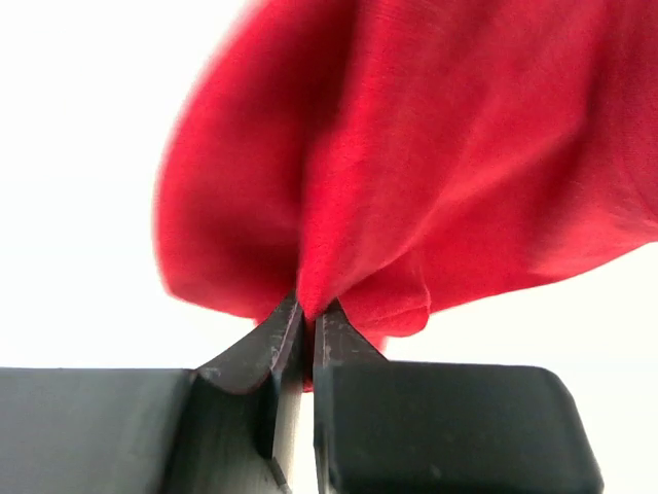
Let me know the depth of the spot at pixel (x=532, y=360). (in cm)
37.0
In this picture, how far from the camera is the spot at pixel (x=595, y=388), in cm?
36.0
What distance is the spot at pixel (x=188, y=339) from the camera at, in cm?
40.6
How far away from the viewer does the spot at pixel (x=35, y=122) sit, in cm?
46.1
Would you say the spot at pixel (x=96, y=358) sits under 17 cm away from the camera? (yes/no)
No.
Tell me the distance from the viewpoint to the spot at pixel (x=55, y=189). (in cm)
45.3
